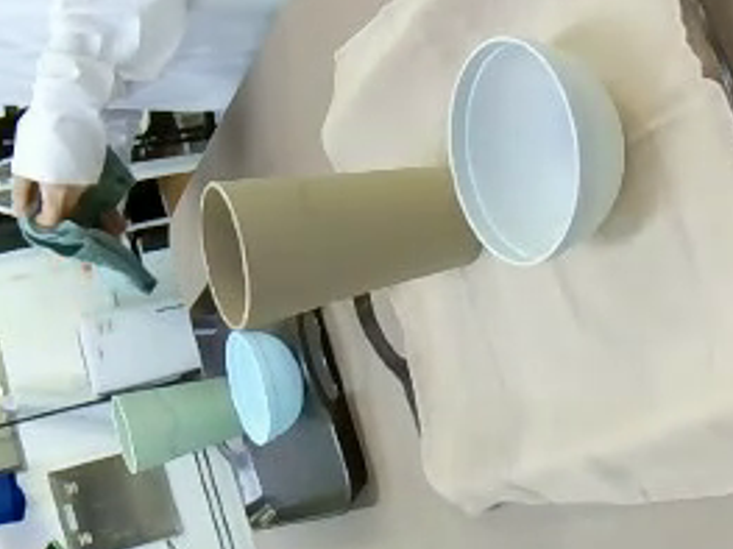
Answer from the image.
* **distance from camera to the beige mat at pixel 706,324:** 45.0 centimetres
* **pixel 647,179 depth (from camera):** 47.8 centimetres
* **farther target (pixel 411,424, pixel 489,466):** Pixel 411,424
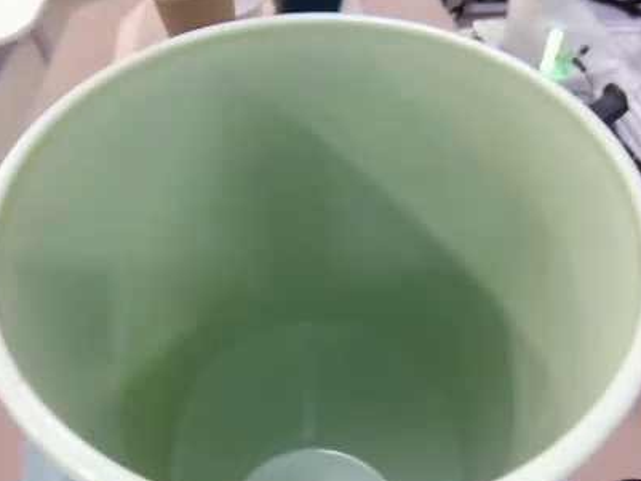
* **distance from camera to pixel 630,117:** 83.5 centimetres
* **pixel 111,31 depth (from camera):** 83.7 centimetres
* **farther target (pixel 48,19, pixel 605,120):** Pixel 48,19
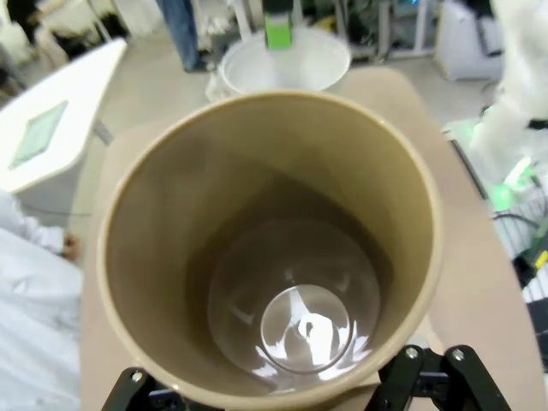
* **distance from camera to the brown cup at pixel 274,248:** 16.1 centimetres
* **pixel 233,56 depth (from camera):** 27.8 centimetres
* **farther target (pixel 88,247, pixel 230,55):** Pixel 88,247
